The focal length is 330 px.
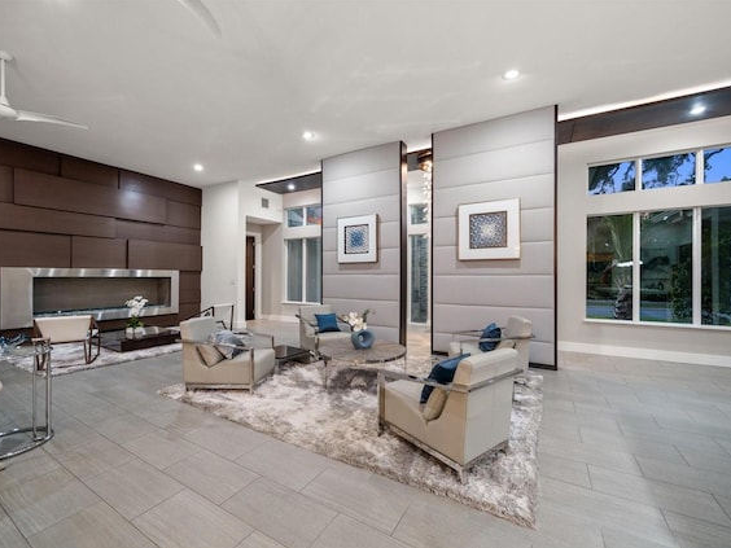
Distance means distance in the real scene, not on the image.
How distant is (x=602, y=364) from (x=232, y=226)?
8014mm

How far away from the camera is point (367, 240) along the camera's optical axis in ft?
19.0

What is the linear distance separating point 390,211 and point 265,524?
4.68m

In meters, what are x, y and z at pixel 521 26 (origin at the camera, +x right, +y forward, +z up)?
(1.46, 3.04, 2.31)

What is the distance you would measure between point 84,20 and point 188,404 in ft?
12.2

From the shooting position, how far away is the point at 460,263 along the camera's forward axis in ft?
16.8

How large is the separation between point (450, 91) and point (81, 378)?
5.89m

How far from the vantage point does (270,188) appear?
8972mm

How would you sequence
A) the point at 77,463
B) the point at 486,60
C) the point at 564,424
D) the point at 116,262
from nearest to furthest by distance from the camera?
the point at 77,463 → the point at 564,424 → the point at 486,60 → the point at 116,262

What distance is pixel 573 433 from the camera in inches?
107

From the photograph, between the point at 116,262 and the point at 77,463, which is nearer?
the point at 77,463

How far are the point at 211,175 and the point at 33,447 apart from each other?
6501 millimetres

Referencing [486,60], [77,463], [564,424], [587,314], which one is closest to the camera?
[77,463]

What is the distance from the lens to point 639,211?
5.25 meters

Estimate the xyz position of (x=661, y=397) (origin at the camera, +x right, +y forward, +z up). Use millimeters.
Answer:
(3201, 3505, -1331)

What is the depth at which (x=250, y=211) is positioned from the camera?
8.57m

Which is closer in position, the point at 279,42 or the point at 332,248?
the point at 279,42

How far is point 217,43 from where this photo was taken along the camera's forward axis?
10.8 ft

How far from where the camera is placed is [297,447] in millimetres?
2492

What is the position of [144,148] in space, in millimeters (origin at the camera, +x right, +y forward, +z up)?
(-4110, 6072, 2339)

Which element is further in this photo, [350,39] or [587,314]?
[587,314]

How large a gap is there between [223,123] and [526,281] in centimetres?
516

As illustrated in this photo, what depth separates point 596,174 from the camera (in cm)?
560
